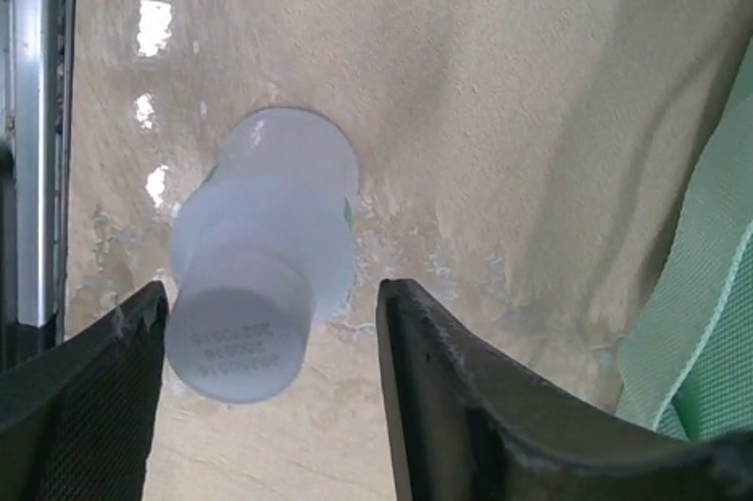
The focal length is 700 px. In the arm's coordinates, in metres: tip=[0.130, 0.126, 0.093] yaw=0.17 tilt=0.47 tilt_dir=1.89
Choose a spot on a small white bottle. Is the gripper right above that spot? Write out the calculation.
Small white bottle: at (262, 245)
Spot straight below the gripper: (285, 296)
Error right in the picture: about -0.005 m
Error up in the picture: about 0.011 m
Picture right, in the arm's axes = (cos(yaw), sin(yaw)) = (cos(0.17), sin(0.17)) = (0.986, 0.169)
Picture up, in the arm's axes = (-sin(yaw), cos(yaw)) = (-0.169, 0.986)
Move = error right * picture right + error up * picture up = -0.005 * (0.986, 0.169) + 0.011 * (-0.169, 0.986) = (-0.007, 0.010) m
Goal = tip + move = (0.130, 0.126) + (-0.007, 0.010) = (0.123, 0.136) m
Length of the move = sqrt((-0.007)^2 + 0.010^2) = 0.012 m
Lined up (within 0.02 m)? 0.012 < 0.02, so yes
